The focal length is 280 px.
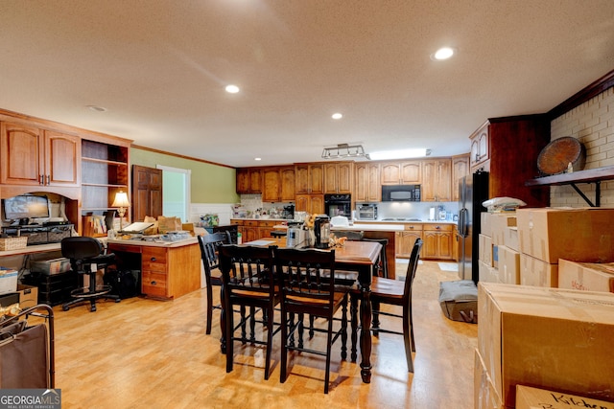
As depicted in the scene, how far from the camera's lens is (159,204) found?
17.2ft

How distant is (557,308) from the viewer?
840 mm

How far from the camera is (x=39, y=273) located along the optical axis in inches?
135

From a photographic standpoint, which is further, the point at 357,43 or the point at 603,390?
the point at 357,43

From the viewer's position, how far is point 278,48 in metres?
1.82

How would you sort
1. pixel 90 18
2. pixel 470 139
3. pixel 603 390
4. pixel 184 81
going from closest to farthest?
pixel 603 390
pixel 90 18
pixel 184 81
pixel 470 139

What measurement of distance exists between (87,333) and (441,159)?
6.50 metres

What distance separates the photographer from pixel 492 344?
0.89 metres

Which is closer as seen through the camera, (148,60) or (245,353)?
(148,60)

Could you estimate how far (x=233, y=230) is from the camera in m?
7.08

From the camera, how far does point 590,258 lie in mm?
1562

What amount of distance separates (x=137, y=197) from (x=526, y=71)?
5.31m

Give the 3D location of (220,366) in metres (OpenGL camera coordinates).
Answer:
(-0.67, -1.25, -2.16)

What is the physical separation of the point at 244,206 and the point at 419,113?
19.4ft

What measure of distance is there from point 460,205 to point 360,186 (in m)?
2.50

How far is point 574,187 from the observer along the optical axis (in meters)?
2.56

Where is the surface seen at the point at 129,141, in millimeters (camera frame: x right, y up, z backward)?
(-2864, 1024, -4520)

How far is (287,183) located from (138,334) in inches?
200

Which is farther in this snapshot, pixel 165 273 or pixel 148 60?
pixel 165 273

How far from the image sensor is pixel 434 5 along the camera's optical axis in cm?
141

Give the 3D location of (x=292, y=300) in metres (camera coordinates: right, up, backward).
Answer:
(-0.11, -0.69, -2.01)

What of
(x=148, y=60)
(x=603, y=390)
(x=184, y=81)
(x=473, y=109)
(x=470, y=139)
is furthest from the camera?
(x=470, y=139)

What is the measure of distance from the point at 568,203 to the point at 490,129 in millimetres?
1154
